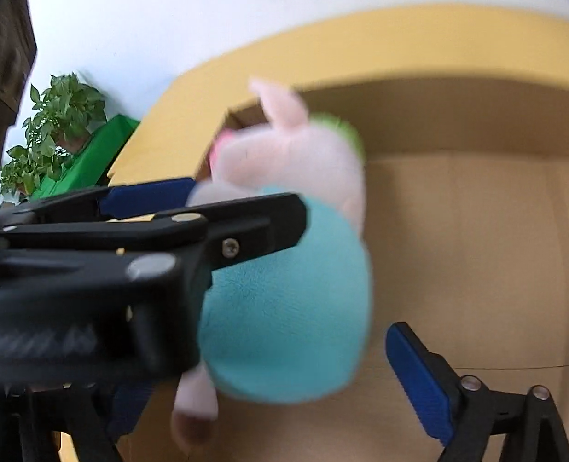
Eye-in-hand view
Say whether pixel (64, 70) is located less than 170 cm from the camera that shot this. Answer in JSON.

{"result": true}

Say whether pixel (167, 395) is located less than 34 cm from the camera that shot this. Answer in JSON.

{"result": true}

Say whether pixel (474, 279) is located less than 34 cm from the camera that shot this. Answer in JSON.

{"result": true}

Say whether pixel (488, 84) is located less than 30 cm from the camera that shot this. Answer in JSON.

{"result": true}

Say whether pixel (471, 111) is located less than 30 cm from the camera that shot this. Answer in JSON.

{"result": true}

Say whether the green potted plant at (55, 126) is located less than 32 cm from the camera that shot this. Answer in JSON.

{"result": false}

